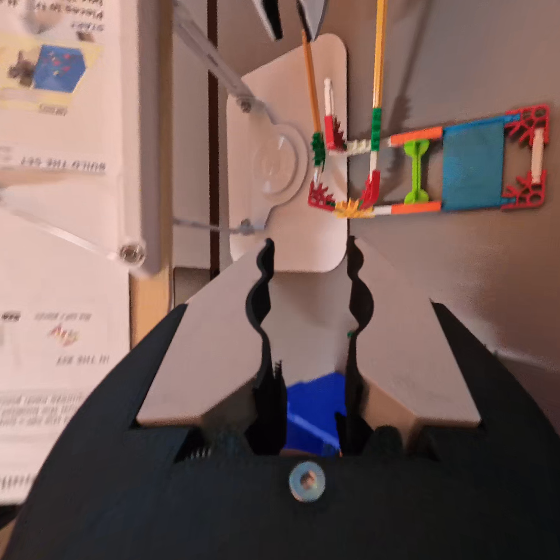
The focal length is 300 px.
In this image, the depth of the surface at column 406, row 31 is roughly 23.0 centimetres.
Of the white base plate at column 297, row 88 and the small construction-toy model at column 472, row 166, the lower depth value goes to the small construction-toy model.
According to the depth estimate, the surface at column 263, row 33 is 33.2 centimetres from the camera.
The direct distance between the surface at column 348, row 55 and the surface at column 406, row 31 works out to 5.3 centimetres.
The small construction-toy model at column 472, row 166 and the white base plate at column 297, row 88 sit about 19.4 centimetres from each other.
